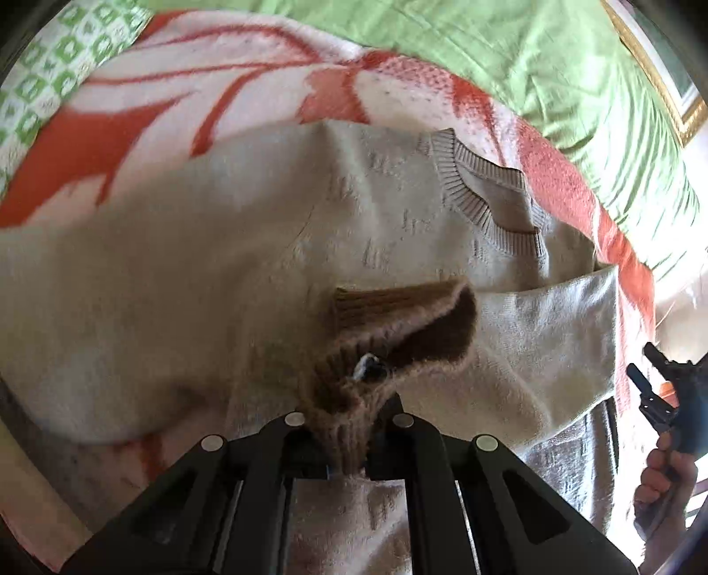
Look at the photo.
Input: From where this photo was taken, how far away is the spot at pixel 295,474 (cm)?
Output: About 7 centimetres.
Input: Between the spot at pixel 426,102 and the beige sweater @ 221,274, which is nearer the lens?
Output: The beige sweater @ 221,274.
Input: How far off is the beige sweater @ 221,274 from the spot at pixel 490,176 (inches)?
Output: About 10 inches.
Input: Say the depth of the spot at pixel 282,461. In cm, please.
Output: About 7 centimetres.
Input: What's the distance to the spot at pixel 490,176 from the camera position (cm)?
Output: About 23 centimetres.
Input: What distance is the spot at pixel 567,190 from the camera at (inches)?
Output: About 12 inches.
